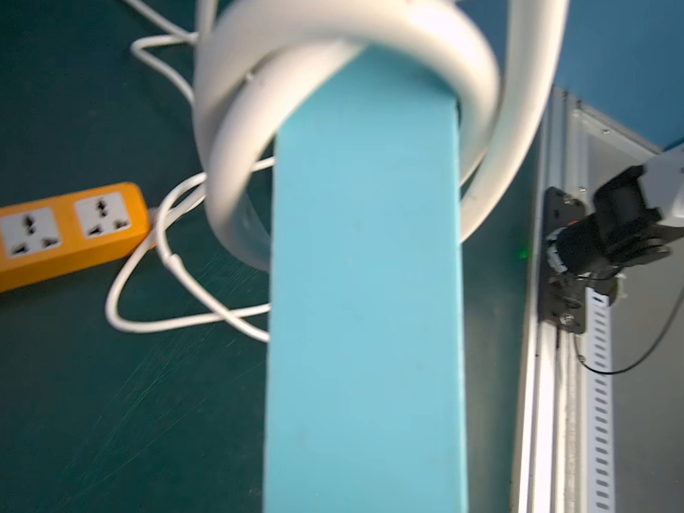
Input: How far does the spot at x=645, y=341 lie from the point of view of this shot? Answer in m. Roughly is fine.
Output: Maybe 0.44 metres.
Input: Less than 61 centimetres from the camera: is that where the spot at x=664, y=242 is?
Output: Yes
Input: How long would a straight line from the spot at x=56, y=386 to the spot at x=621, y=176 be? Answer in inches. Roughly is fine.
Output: The distance is about 22 inches.
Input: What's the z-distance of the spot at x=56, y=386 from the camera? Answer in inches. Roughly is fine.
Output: Estimated at 11 inches.
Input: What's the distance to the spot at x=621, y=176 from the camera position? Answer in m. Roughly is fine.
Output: It's 0.35 metres away.
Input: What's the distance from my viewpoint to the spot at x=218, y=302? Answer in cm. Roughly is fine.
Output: Roughly 32 centimetres from the viewpoint.
